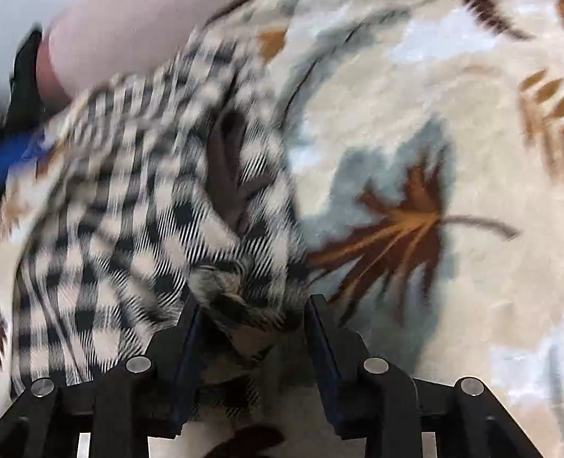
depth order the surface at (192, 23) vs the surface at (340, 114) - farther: The surface at (192, 23)
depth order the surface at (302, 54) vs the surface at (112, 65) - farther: The surface at (112, 65)
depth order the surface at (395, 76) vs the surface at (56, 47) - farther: The surface at (56, 47)
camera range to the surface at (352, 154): 8 inches
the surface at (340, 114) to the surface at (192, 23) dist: 15 inches
